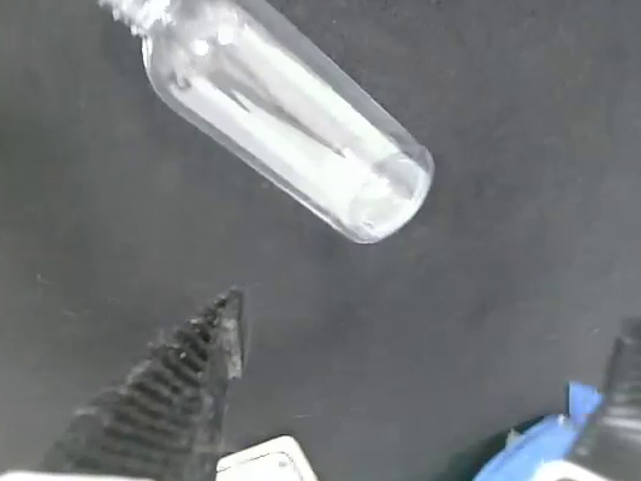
The z-distance from the camera to the spot at pixel (606, 13) is 21.7 cm.
Measured from the camera, the uncapped bottle near (278, 114) is 20.0 cm away.
Measured from the camera, the farther of the spot at pixel (472, 21) and the spot at pixel (356, 355) is the spot at pixel (356, 355).
The 3D distance between the uncapped bottle near (278, 114) and the spot at pixel (330, 178) comes to 3.4 cm.
